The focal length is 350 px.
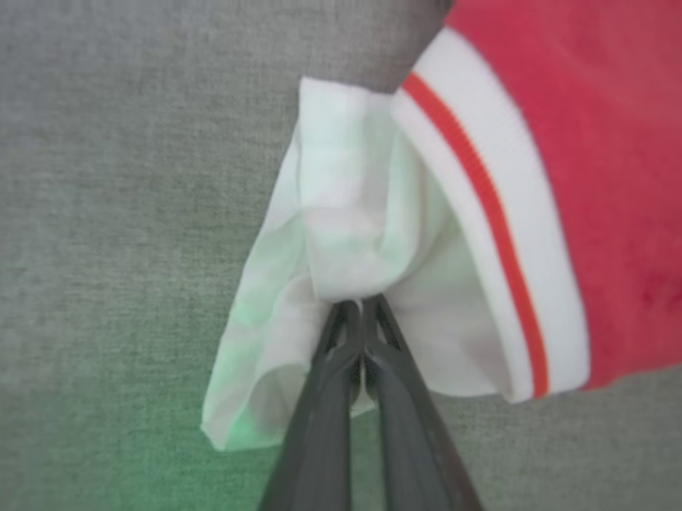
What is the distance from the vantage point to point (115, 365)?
0.089m

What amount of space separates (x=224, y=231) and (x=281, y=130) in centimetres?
3.0

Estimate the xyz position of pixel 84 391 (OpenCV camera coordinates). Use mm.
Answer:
(-63, 34, 89)

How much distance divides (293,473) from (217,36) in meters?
0.102

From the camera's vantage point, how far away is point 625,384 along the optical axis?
0.099 meters

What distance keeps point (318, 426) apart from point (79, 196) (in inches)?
3.13

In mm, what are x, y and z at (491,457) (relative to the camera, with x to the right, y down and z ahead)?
(43, 58, 97)

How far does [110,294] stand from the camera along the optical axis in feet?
0.291

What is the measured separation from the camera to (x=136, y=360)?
89 millimetres

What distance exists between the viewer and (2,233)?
87 millimetres

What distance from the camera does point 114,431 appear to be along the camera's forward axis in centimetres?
9.0

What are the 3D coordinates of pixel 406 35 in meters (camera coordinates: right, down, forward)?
(0.019, -0.062, 0.094)

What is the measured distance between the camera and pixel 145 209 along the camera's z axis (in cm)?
8.9

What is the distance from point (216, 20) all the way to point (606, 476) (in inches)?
6.86

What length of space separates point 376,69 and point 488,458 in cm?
11.3

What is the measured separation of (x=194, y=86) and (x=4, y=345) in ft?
0.261

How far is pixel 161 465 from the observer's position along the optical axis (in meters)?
0.091

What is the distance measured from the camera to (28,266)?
0.087 meters
